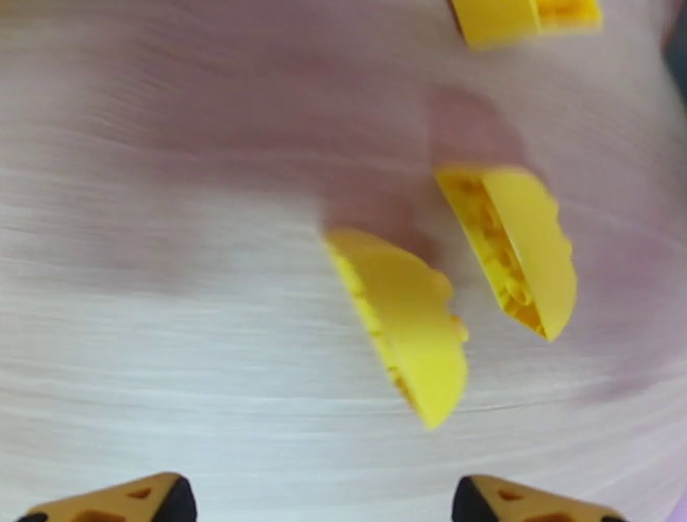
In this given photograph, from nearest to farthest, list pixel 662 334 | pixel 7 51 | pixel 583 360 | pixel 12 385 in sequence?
pixel 7 51, pixel 12 385, pixel 583 360, pixel 662 334

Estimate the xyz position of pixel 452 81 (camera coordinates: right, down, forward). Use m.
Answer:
(0.037, -0.061, 0.135)

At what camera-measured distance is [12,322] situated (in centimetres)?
11.3

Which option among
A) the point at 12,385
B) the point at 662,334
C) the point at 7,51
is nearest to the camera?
the point at 7,51

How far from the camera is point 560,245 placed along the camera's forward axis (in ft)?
0.408

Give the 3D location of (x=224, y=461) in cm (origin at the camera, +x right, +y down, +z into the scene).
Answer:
(-4.4, 7.4, 14.6)

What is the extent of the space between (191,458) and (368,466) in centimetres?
7.1

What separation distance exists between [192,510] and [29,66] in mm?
135

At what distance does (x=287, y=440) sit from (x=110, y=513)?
0.306 ft

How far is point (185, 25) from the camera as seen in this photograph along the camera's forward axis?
10.9 centimetres

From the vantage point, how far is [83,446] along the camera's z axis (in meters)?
0.129

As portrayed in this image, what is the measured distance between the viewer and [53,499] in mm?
130

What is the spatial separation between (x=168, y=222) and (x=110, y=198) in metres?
0.020

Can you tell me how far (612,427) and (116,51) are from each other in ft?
1.009

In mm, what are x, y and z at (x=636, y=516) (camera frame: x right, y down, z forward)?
(295, 243, 287)

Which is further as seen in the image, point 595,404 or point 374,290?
point 595,404

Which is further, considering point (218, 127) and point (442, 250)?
point (442, 250)

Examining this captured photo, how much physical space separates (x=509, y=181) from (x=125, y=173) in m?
0.110

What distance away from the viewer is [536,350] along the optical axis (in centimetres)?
17.5

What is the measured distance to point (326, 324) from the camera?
0.471 feet

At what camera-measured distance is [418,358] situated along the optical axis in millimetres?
119

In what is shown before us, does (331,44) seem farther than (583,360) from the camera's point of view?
No

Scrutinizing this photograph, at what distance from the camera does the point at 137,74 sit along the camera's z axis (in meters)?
0.108
